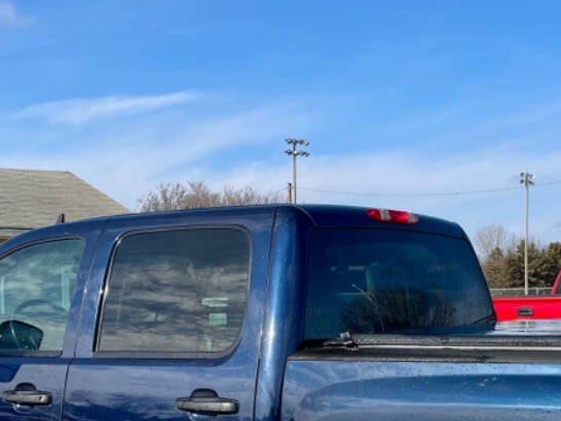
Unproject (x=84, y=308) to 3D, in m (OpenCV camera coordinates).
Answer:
(-0.81, 0.41, 4.23)

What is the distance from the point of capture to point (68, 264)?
14.5 feet

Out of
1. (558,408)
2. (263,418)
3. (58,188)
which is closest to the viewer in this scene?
(558,408)

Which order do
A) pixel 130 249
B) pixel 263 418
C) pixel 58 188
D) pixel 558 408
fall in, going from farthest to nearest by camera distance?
pixel 58 188 → pixel 130 249 → pixel 263 418 → pixel 558 408

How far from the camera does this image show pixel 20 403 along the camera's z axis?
4.21m

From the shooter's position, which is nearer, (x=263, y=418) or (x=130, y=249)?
(x=263, y=418)

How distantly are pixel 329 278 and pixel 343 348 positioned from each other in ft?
1.33

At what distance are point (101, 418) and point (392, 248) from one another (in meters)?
1.38

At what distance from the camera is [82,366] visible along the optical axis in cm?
408

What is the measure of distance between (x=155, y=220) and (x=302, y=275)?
0.82m

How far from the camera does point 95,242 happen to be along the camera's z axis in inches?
171

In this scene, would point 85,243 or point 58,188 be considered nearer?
point 85,243

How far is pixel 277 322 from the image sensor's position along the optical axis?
3.59 m

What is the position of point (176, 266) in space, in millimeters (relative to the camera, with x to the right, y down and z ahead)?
(-414, 227, 4061)

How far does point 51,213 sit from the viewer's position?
22.2 m

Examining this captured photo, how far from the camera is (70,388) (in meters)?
4.07

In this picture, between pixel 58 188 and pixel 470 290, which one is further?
pixel 58 188

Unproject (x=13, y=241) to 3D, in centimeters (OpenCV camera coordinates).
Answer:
(-119, 15, 462)

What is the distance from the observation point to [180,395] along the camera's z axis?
3.70m

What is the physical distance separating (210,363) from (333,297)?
526 millimetres

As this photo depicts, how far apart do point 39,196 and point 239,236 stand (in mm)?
20189

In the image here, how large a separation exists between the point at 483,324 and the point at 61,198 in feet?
65.3

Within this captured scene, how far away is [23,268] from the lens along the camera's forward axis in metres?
4.59
